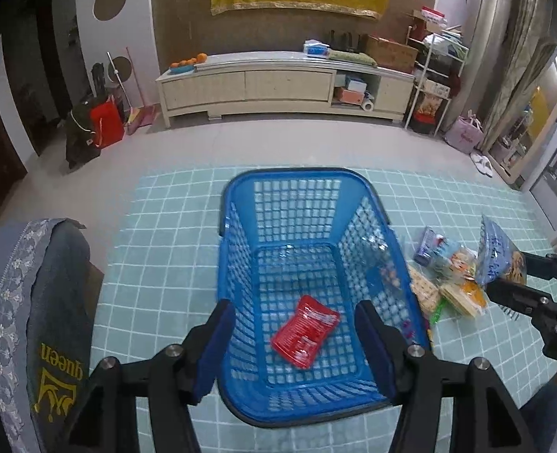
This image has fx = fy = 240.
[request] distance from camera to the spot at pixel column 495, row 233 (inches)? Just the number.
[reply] 5.2
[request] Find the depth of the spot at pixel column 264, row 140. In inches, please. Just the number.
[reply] 51.1
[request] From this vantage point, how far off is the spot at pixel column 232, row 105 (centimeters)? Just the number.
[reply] 137.9
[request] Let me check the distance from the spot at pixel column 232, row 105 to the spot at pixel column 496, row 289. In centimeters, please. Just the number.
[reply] 157.0
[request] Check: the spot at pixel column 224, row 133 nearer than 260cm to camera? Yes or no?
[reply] yes
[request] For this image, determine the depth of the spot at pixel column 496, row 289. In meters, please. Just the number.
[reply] 0.113
